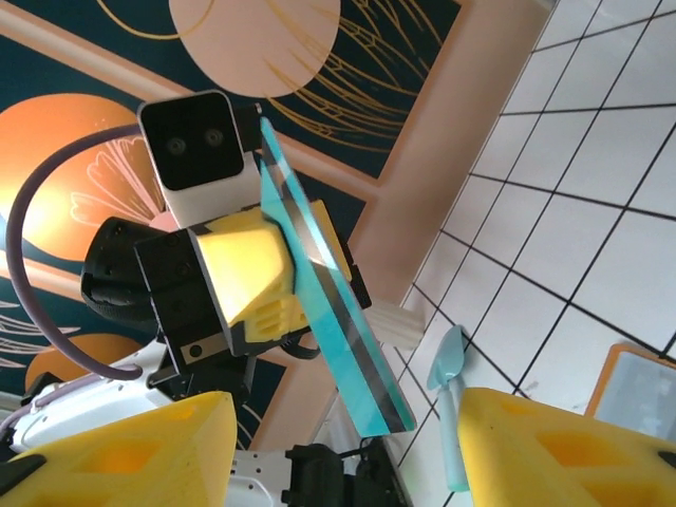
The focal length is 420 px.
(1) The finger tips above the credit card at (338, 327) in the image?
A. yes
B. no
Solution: B.
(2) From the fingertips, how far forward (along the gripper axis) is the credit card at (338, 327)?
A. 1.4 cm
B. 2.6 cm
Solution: A.
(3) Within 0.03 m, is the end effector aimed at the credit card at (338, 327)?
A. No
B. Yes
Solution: B.
